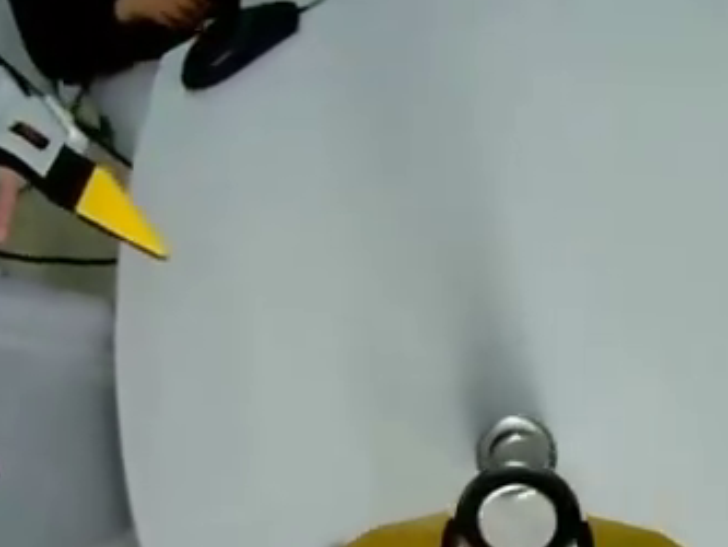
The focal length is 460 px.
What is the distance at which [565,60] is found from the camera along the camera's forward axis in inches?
10.69

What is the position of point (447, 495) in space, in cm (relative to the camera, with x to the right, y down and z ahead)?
(3.5, 10.4, 19.8)

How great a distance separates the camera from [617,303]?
0.674ft

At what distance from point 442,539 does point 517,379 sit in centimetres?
13.3

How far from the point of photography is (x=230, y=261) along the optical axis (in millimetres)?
284

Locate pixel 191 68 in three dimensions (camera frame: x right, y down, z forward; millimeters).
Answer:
(-155, -169, 347)

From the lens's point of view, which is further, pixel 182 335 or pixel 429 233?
pixel 182 335

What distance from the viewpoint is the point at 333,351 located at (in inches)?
9.51

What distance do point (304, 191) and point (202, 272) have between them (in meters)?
0.083

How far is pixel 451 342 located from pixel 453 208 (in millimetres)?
75

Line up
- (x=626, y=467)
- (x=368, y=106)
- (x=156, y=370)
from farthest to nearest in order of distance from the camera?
(x=368, y=106) → (x=156, y=370) → (x=626, y=467)

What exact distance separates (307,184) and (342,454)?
0.159 m

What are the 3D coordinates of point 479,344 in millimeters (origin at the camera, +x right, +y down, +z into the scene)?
(56, 35, 220)

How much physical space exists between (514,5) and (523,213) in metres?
0.191

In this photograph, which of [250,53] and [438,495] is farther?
[250,53]

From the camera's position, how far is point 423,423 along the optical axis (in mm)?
214

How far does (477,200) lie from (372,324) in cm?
8.9

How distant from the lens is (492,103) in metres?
0.272

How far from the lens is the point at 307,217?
27.8 cm

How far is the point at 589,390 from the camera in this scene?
0.195m

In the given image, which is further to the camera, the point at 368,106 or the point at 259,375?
the point at 368,106

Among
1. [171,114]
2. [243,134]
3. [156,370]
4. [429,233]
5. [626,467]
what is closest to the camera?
[626,467]

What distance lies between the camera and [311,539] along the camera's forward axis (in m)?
0.210
